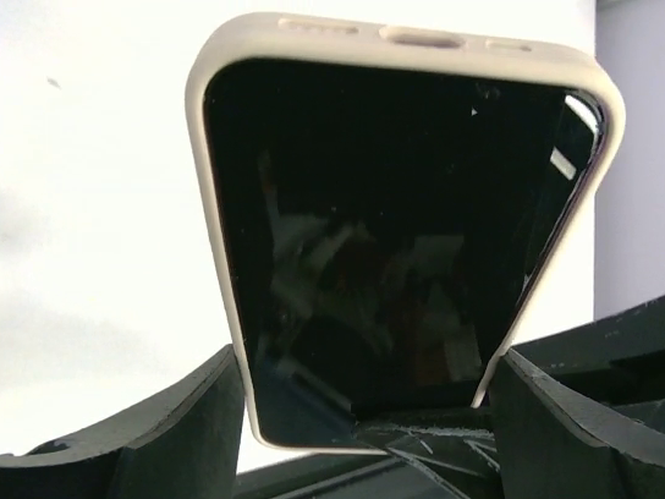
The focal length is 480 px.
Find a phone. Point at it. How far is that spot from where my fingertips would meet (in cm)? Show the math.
Where the fingertips would meet: at (373, 354), depth ≈ 14.9 cm
Phone: at (388, 218), depth ≈ 9.4 cm
Forward = object depth − fingertip depth = 9.4 − 14.9 = -5.5 cm
Right of the fingertips ≈ 0.3 cm
Down from the fingertips ≈ -3.3 cm
Total distance = √(forward² + right² + down²) = √((-5.5)² + 0.3² + (-3.3)²) = 6.4 cm
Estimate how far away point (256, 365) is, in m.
0.130
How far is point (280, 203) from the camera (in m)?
0.090
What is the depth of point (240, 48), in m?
0.069
